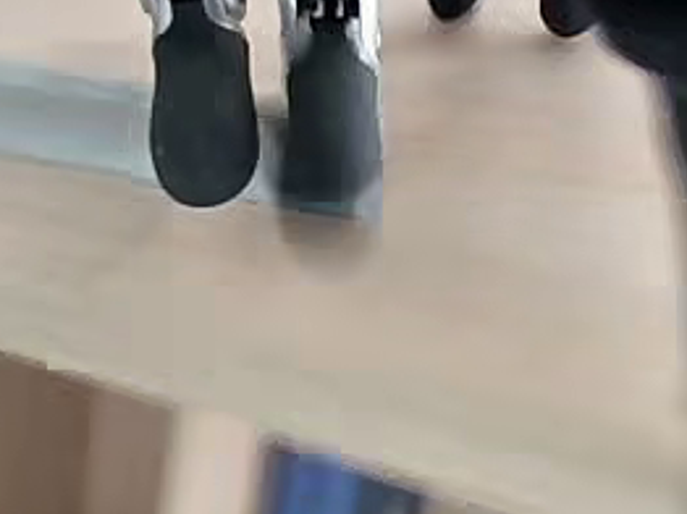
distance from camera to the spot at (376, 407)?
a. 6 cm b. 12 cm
b
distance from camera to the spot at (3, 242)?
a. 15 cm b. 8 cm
a
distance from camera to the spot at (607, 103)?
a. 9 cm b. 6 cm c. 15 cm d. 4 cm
c
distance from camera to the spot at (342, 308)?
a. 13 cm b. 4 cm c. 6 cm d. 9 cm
a
